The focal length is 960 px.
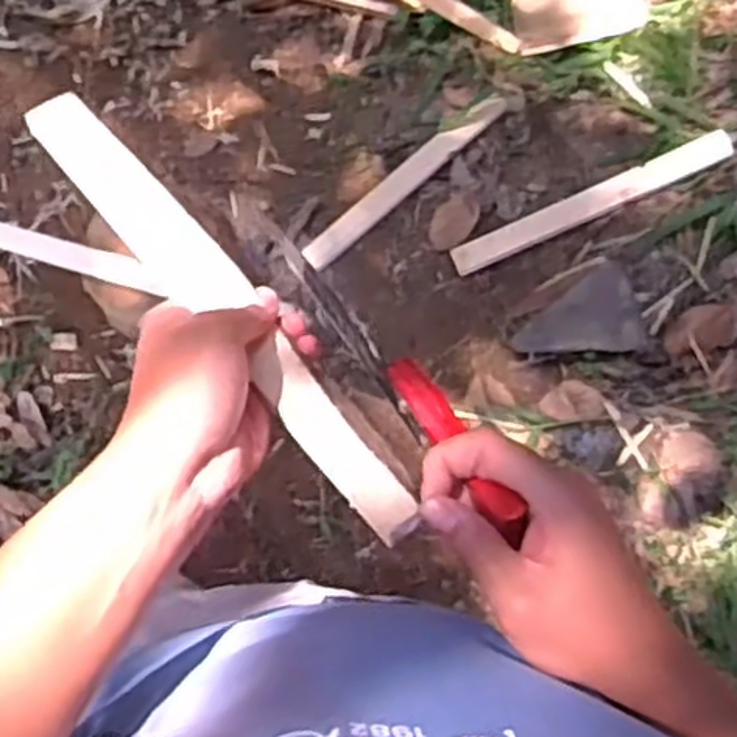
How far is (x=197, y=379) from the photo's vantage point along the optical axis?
0.46 m

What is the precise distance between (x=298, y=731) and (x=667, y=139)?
115.1 cm

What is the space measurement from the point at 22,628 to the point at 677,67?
120.0cm

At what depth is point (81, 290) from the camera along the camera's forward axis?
4.564 feet

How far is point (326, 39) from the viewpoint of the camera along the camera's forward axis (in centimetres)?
153.2

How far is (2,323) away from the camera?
142.9cm

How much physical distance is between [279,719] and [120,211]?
36.0 cm

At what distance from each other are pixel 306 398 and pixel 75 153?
0.832ft

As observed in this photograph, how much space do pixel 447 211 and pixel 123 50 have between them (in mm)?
574

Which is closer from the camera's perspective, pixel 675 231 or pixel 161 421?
pixel 161 421

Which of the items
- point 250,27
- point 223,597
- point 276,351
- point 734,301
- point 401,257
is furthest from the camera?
point 250,27

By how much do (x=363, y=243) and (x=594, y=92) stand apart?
39.1cm

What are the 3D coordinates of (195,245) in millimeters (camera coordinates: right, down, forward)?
(-104, -74, 579)

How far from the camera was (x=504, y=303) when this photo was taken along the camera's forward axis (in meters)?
1.36

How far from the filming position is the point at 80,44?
4.893ft

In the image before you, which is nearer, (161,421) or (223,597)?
(161,421)

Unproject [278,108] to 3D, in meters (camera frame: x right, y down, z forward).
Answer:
(-0.136, -0.392, 1.450)

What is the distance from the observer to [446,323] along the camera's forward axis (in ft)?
4.52

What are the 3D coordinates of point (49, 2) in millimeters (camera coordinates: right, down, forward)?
(-532, -610, 1602)

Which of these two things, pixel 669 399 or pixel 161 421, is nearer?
pixel 161 421

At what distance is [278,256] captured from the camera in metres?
1.38

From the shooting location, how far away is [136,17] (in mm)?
1582

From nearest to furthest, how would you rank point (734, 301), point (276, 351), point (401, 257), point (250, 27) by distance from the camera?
point (276, 351)
point (734, 301)
point (401, 257)
point (250, 27)
